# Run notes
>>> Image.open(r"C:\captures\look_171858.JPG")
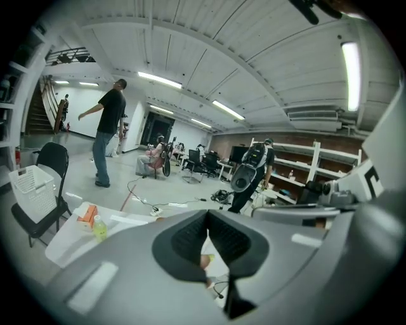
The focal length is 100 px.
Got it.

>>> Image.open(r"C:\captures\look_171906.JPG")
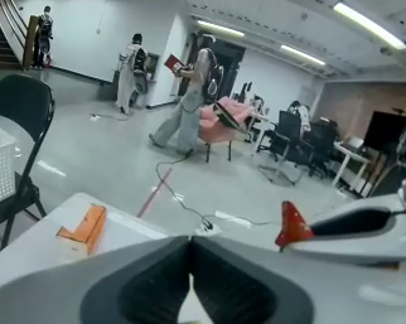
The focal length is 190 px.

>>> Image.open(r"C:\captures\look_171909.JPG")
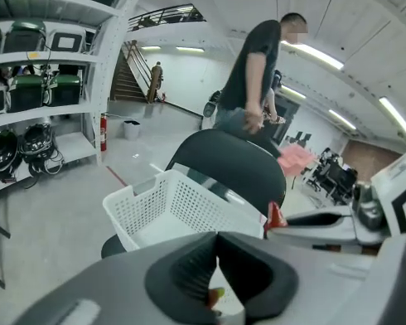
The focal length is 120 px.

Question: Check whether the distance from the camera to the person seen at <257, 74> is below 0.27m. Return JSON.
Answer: {"estimate": false}

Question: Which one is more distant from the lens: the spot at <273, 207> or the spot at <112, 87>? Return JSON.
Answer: {"estimate": "spot at <112, 87>"}

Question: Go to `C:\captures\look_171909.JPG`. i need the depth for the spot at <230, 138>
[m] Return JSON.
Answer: {"estimate_m": 0.44}

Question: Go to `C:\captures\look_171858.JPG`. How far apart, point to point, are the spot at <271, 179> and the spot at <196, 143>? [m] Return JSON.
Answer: {"estimate_m": 4.24}

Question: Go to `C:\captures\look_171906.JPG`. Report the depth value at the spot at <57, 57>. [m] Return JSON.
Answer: {"estimate_m": 3.84}

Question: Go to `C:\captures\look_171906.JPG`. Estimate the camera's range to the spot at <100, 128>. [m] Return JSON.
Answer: {"estimate_m": 2.25}

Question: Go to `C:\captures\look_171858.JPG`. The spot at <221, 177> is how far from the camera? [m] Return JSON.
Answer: {"estimate_m": 4.79}

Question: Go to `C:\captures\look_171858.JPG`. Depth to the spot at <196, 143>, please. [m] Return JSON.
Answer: {"estimate_m": 5.52}

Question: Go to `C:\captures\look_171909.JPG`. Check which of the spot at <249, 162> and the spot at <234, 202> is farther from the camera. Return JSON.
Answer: {"estimate": "spot at <234, 202>"}

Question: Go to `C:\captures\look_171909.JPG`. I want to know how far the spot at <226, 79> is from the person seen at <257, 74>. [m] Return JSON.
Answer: {"estimate_m": 4.01}

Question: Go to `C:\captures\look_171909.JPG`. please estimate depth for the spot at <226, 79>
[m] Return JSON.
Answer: {"estimate_m": 3.71}

